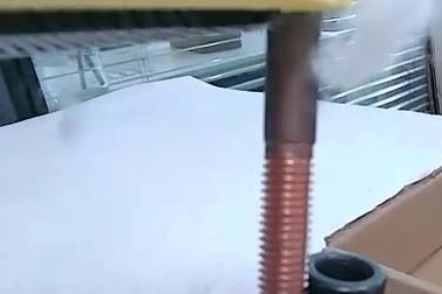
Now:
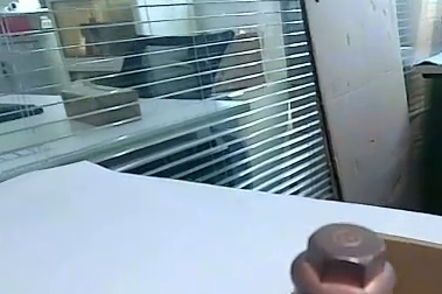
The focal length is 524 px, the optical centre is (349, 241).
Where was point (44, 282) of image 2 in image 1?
[143, 177]
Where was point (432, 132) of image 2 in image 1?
out of view
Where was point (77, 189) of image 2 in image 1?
[178, 101]
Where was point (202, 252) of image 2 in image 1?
hidden
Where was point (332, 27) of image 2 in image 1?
out of view
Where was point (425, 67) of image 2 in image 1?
out of view
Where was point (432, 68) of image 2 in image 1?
out of view
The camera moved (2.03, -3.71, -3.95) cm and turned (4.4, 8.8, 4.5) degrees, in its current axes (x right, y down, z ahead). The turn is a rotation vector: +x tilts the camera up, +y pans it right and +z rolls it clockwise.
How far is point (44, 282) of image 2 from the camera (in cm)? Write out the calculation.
Same point in image 1: (143, 177)
Lens distortion: small
Corrected for the turn = (143, 177) rotated by (-4.4, -8.8, -4.5) degrees = (42, 235)
Shift in y = 235 − 282 = -47 px
Pixels from centre = 235 − 241 = -6 px
Depth = (focal length × move down − pixels from centre × move ahead) ÷ shift = (524 × (-3.71) − (-6) × (-3.95)) ÷ (-47) = (-1944.04 − 23.7) ÷ (-47) = -1967.74 ÷ (-47) = 41.9 cm
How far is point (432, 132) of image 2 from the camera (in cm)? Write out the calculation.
Same point in image 1: out of view, so can't triangulate
Depth ≈ 156.7 cm
